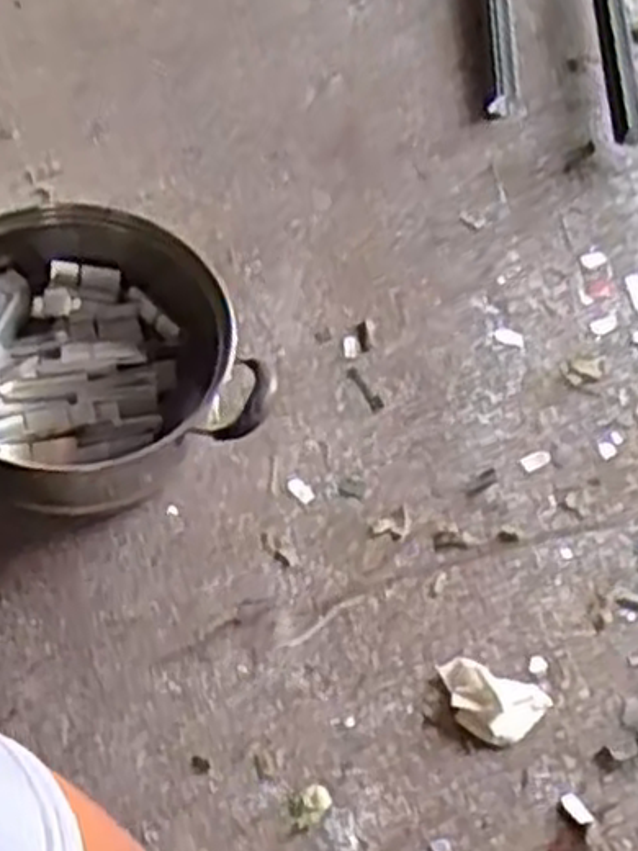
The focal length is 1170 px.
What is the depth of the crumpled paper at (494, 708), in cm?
89.7
